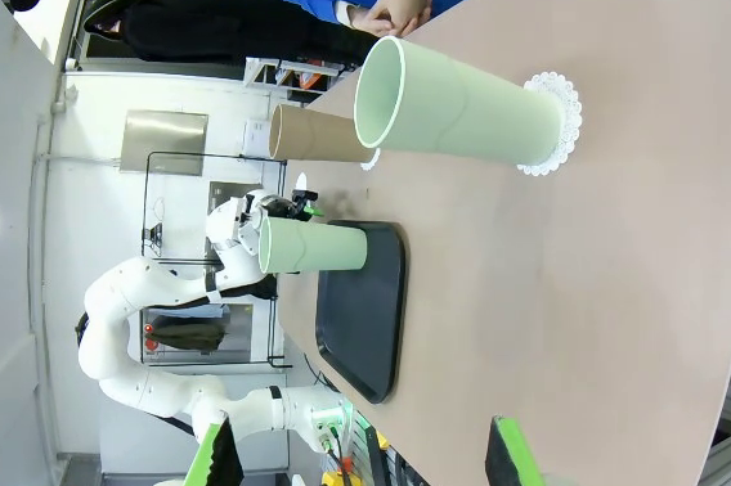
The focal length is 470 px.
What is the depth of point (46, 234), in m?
3.709
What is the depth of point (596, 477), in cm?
31.3
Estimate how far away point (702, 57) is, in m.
0.217
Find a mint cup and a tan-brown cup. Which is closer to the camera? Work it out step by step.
Mint cup: at (422, 102), depth: about 29.4 cm
Tan-brown cup: at (303, 134), depth: about 64.8 cm
Depths: 29.4 < 64.8
Closer: mint cup
